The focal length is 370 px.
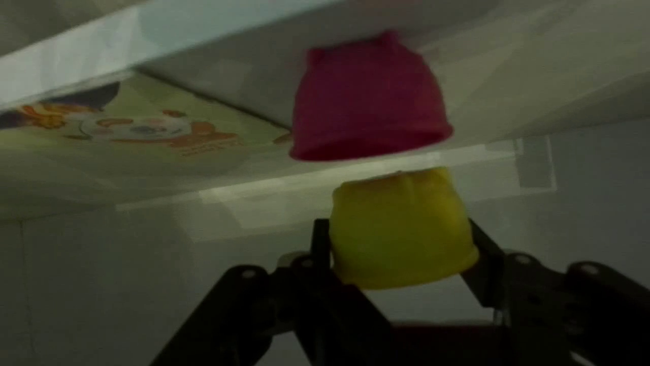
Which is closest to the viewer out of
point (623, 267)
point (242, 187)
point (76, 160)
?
point (76, 160)

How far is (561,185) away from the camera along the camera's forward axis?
0.433m

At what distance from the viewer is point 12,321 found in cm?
69.1

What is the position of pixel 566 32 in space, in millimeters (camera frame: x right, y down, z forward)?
(91, -59, 143)

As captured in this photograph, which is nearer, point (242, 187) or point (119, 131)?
point (119, 131)

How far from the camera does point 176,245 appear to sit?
0.599 metres

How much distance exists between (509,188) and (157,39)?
42.9cm

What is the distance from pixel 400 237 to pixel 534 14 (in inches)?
3.43

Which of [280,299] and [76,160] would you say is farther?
[76,160]

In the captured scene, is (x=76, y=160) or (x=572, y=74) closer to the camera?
(x=572, y=74)

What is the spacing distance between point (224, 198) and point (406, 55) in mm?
487

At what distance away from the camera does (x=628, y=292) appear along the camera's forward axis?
104mm

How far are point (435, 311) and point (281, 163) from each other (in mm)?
284

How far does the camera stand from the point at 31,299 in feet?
2.311

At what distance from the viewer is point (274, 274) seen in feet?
0.409

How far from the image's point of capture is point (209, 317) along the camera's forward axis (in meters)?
0.096

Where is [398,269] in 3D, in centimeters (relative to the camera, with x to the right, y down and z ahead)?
(2.4, 2.8, 12.3)

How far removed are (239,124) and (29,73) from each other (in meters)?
0.089

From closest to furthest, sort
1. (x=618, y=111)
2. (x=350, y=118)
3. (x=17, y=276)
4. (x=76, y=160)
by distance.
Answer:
(x=350, y=118) → (x=76, y=160) → (x=618, y=111) → (x=17, y=276)

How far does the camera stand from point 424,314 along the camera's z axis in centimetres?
49.2

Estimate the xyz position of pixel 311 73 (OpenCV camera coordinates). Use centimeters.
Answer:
(-0.6, -3.9, 12.9)

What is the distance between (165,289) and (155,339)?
90 millimetres

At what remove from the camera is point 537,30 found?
0.453 ft
